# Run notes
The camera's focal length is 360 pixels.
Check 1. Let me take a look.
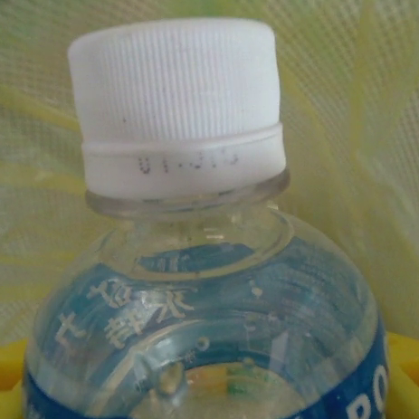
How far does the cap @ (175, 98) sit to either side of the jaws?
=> Left by 0.007m
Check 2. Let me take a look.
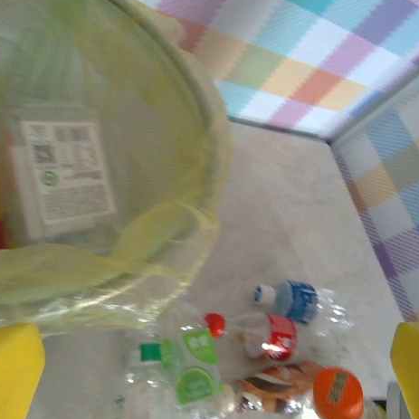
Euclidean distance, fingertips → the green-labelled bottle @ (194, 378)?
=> 0.341m
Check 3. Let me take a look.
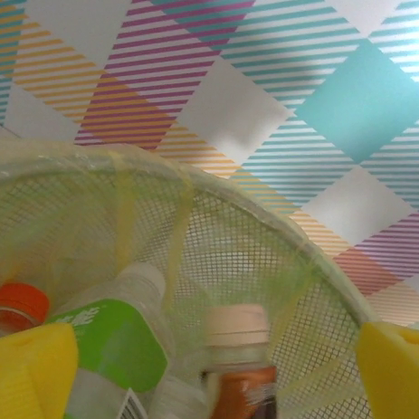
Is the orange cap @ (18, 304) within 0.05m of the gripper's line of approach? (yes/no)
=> No
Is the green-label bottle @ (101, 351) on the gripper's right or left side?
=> Left
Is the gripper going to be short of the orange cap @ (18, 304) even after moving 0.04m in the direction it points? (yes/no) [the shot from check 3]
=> Yes
